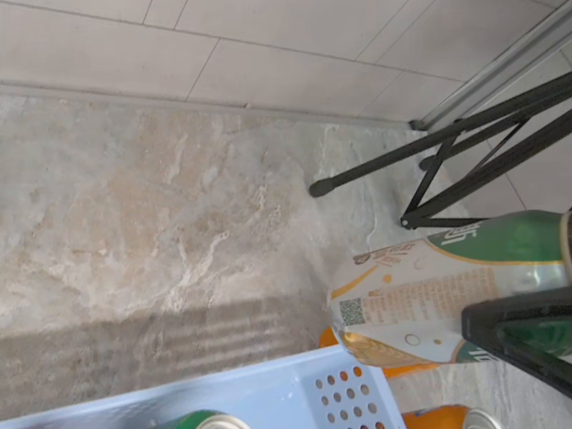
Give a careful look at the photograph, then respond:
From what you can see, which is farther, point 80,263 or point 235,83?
point 235,83

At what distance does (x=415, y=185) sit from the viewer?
29.04 inches

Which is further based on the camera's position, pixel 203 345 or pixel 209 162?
pixel 209 162

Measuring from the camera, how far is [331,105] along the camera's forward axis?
71.4 cm

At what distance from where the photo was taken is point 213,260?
17.92 inches

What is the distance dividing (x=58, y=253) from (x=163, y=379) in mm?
136

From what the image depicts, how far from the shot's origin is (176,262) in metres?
0.43

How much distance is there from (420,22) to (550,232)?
455 mm

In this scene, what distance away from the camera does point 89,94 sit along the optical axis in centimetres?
45.7

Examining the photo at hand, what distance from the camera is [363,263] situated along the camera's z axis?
296mm

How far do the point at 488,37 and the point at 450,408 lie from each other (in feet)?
1.66

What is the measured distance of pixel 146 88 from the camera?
51.7 cm

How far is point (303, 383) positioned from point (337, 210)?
22.7cm

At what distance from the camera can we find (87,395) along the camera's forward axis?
0.32 metres

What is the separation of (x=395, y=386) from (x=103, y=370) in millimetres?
324

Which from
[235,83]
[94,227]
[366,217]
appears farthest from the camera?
[366,217]

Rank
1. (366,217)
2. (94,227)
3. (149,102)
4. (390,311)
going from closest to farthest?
(390,311) → (94,227) → (149,102) → (366,217)

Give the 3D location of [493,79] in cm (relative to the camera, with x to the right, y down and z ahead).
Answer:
(27.3, -17.4, 79.9)

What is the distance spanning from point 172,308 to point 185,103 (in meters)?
0.24

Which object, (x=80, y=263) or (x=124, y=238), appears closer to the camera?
(x=80, y=263)

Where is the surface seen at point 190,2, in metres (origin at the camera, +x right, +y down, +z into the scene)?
(-0.097, -0.195, 0.461)

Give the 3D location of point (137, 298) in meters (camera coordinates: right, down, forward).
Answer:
(-0.130, 0.069, 0.383)

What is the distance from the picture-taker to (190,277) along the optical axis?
1.407ft
